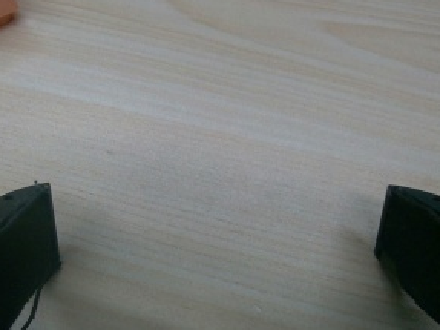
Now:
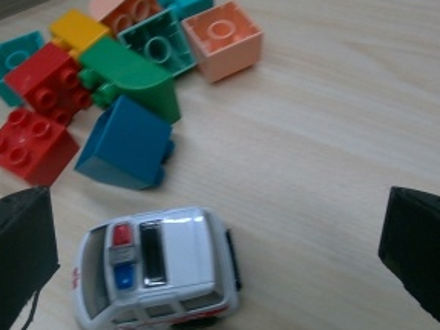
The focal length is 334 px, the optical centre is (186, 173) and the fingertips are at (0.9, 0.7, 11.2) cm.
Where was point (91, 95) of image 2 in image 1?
out of view
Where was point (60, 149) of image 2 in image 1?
out of view
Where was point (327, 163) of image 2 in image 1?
[93, 127]
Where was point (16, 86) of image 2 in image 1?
out of view
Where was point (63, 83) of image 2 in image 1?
out of view
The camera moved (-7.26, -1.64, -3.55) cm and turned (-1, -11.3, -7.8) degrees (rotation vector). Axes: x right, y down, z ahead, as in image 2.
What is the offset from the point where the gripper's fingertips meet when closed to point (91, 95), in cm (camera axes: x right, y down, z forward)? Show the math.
In image 1: out of view, so can't triangulate
Estimated depth: about 18.0 cm
Right of the camera = (x - centre x) * depth / focal length = (91 - 186) * 18.0 / 334 = -5.1 cm
Down from the camera = (y - centre y) * depth / focal length = (95 - 173) * 18.0 / 334 = -4.2 cm
Offset = (right, down, depth) - fingertips = (-5.1, -4.2, 18.0) - (0.9, 0.7, 11.2) = (-6.0, -4.9, 6.8) cm
Between the fingers? no
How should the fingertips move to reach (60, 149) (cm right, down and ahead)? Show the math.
In image 1: out of view, so can't triangulate
Estimated depth: about 16.4 cm
Right of the camera = (x - centre x) * depth / focal length = (60 - 186) * 16.4 / 334 = -6.2 cm
Down from the camera = (y - centre y) * depth / focal length = (149 - 173) * 16.4 / 334 = -1.2 cm
Offset = (right, down, depth) - fingertips = (-6.2, -1.2, 16.4) - (0.9, 0.7, 11.2) = (-7.1, -1.9, 5.2) cm
Between the fingers? no
